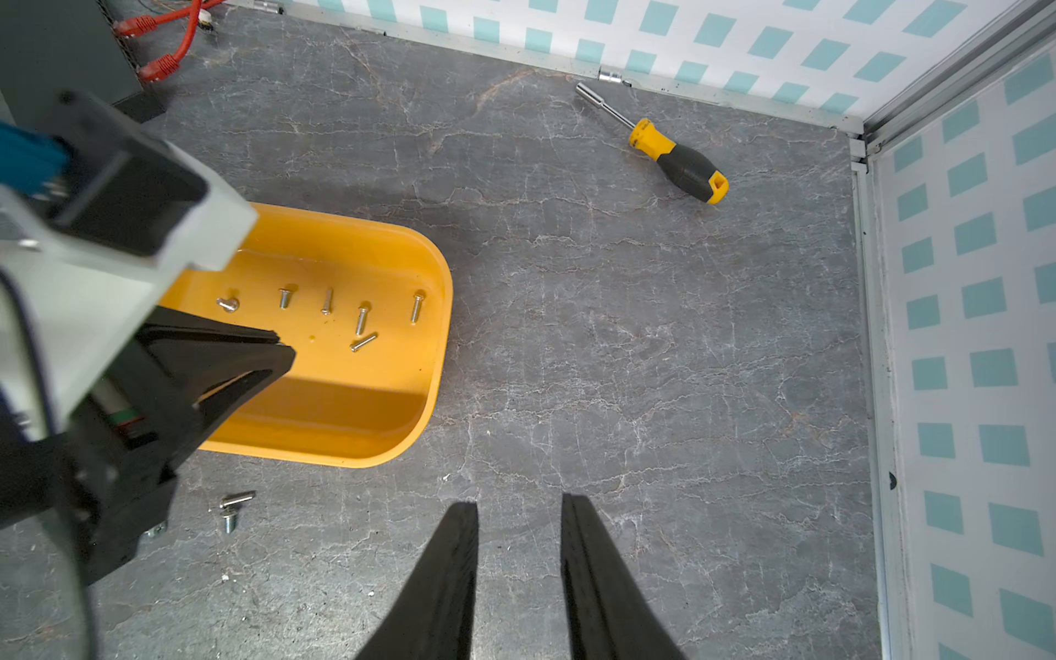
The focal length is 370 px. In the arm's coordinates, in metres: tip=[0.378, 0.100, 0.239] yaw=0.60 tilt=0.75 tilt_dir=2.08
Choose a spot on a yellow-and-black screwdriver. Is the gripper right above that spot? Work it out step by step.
Yellow-and-black screwdriver: pixel (683, 163)
Going straight down, the gripper lands at: (499, 462)
Error right in the picture ≈ 0.176 m
Error up in the picture ≈ 0.264 m
Picture right, in the arm's axes = (cos(yaw), sin(yaw)) = (cos(0.60), sin(0.60)) = (0.825, 0.565)
Picture up, in the arm's axes = (-sin(yaw), cos(yaw)) = (-0.565, 0.825)
Move = error right * picture right + error up * picture up = 0.176 * (0.825, 0.565) + 0.264 * (-0.565, 0.825) = (-0.004, 0.317) m
Target = tip + move = (0.378, 0.100) + (-0.004, 0.317) = (0.374, 0.417) m
Distance to move = sqrt((-0.004)^2 + 0.317^2) = 0.317 m
Lined up (within 0.02 m)? 0.317 >= 0.02, so no
